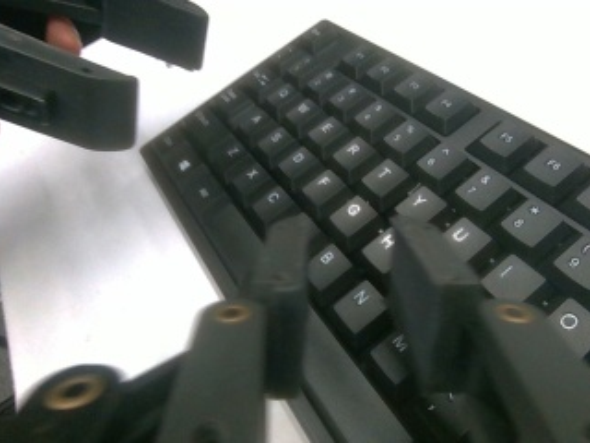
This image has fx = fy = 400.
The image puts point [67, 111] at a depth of 9.2 centimeters.
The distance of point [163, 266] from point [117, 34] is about 10.0 centimeters.
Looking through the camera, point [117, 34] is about 16.8 centimeters away.
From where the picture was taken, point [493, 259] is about 12.0 centimeters away.
